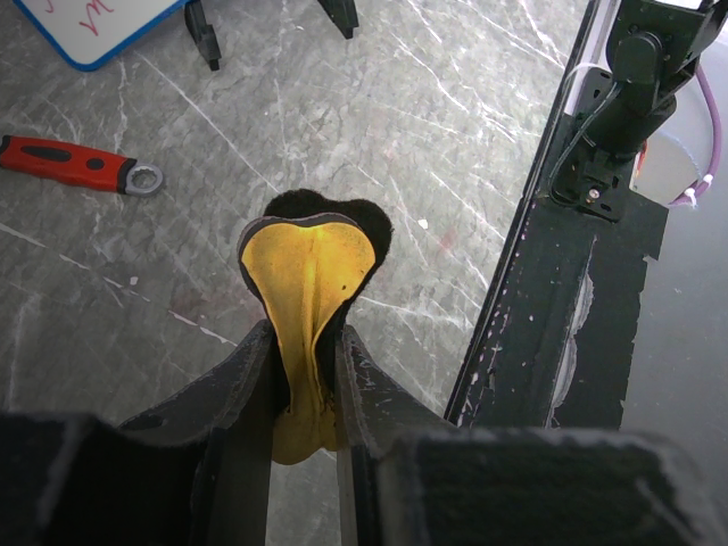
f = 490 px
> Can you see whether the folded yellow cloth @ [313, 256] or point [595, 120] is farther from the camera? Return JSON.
{"answer": "point [595, 120]"}
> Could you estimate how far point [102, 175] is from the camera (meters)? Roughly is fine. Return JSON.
{"answer_m": 0.38}
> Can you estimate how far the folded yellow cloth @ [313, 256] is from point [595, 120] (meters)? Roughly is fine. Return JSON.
{"answer_m": 0.45}
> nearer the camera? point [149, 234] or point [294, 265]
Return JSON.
{"answer": "point [294, 265]"}
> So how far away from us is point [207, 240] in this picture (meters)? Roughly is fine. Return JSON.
{"answer_m": 0.39}
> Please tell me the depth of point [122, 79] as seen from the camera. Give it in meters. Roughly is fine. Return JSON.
{"answer_m": 0.45}
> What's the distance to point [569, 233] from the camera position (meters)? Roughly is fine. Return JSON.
{"answer_m": 0.46}
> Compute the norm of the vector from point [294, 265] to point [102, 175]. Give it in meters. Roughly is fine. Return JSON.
{"answer_m": 0.33}
